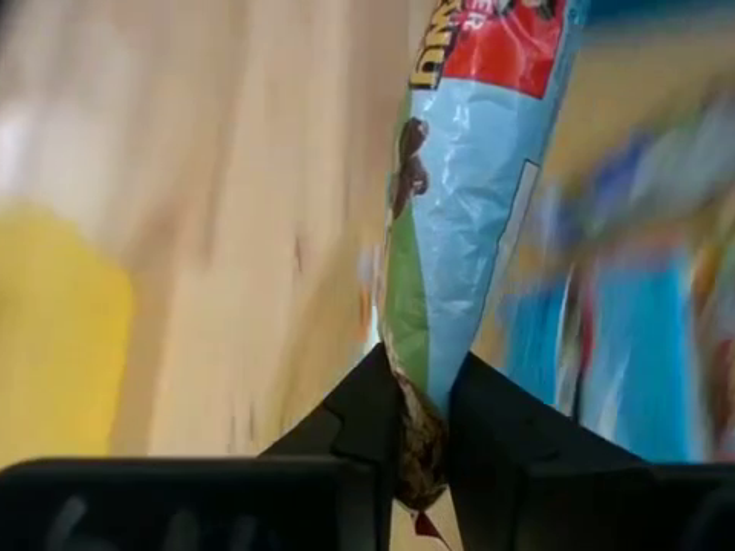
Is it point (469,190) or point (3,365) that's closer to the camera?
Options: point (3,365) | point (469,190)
point (469,190)
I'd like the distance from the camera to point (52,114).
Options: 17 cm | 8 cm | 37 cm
37 cm
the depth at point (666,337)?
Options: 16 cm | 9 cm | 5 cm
16 cm
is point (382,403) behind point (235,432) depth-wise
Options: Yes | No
No
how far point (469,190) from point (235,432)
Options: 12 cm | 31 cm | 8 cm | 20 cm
20 cm
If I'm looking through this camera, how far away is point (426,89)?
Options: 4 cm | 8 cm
8 cm
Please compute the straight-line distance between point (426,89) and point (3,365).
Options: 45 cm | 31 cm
31 cm
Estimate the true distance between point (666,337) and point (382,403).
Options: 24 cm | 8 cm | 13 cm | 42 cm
13 cm
